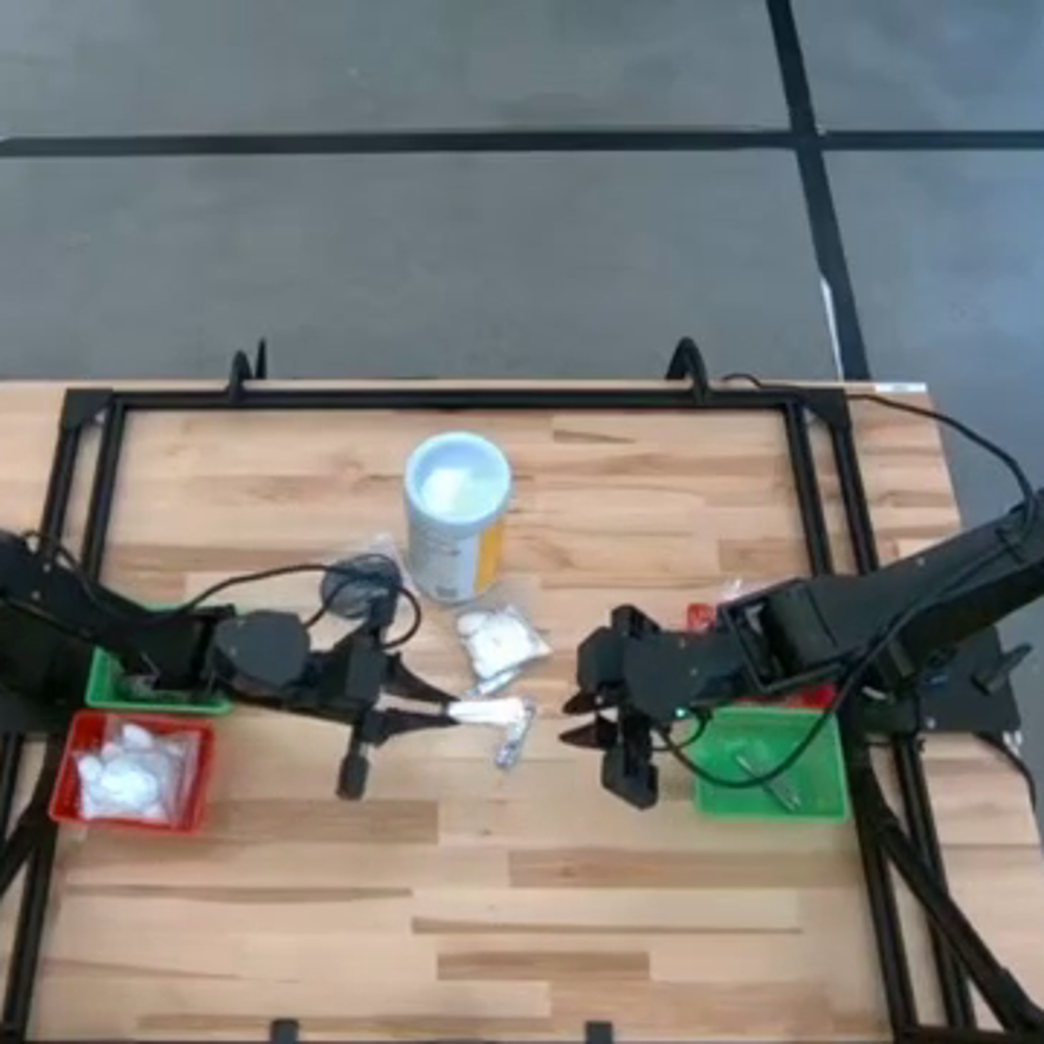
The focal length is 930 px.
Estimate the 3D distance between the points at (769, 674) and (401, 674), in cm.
31.4
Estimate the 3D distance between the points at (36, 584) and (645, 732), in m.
0.508
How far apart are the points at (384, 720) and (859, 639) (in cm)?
39.2
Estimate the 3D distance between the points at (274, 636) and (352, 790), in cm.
15.2
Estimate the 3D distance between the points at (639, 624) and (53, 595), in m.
0.497
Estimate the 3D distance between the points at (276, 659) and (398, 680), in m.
0.134
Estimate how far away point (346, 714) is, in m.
0.799
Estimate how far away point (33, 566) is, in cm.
70.3
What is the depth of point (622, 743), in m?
0.759
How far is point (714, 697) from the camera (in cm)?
69.1
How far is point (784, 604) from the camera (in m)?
0.698
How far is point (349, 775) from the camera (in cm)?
78.3
